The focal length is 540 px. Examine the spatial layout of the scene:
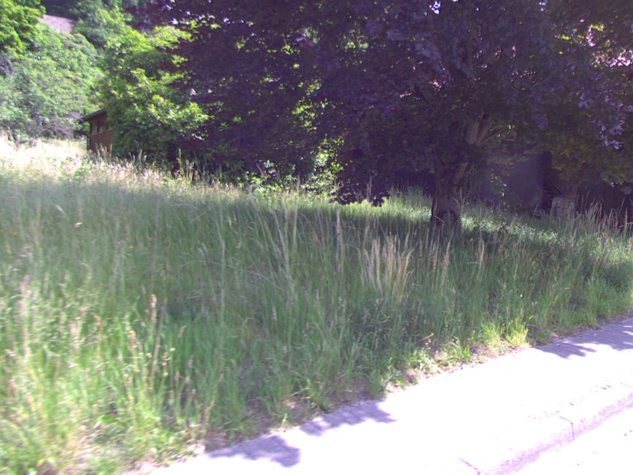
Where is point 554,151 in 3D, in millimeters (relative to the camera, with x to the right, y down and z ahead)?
(4866, -1681, 10794)

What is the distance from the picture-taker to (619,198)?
15.6 metres

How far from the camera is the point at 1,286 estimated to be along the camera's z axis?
3.53m

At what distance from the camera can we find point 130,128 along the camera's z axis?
16.9 meters

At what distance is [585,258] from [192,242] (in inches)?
217

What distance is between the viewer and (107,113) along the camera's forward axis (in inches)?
656

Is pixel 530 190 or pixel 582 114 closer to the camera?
pixel 582 114

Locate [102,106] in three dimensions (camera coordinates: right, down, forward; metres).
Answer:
(-6.85, -4.05, 17.52)

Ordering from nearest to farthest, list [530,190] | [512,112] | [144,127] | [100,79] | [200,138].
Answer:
[200,138], [512,112], [144,127], [100,79], [530,190]

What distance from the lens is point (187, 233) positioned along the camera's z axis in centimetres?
610

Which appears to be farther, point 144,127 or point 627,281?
point 144,127

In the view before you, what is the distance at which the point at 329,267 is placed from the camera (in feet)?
18.7

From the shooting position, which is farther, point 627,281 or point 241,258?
point 627,281

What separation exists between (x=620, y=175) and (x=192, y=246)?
212 inches

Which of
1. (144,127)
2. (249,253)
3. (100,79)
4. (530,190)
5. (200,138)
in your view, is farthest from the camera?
(530,190)

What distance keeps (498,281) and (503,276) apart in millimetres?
452

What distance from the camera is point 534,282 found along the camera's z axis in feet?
19.9

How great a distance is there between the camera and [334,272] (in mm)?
5749

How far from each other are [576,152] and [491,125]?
158 cm

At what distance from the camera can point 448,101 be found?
6919mm

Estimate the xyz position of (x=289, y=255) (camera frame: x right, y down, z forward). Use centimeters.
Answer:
(-26, 16, 533)

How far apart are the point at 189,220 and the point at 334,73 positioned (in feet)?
8.34

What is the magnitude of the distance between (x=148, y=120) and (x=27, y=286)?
1136 cm
